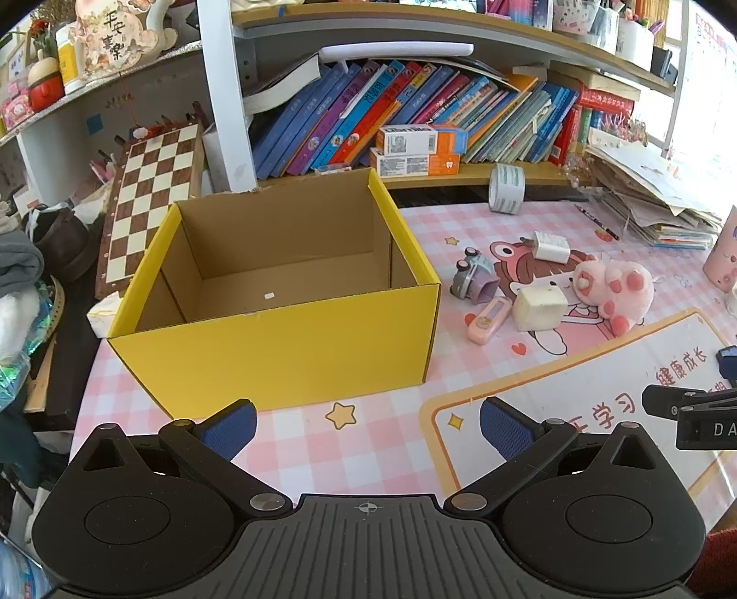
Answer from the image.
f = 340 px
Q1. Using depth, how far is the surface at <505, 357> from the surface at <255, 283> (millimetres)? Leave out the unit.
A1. 299

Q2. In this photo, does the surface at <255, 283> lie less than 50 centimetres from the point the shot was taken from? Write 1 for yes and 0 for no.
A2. 1

